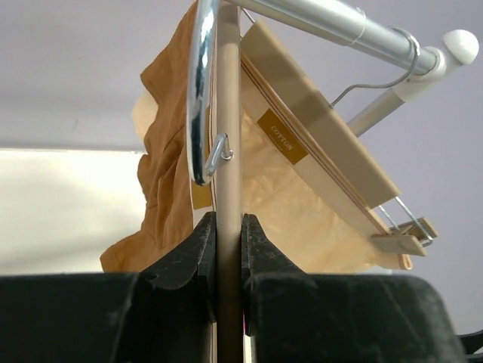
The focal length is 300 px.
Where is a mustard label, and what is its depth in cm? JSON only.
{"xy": [281, 136], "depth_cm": 27.0}
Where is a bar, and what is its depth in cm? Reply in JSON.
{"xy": [341, 23], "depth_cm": 14.7}
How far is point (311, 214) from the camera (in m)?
0.295
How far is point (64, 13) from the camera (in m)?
0.301
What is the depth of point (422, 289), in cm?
3.3
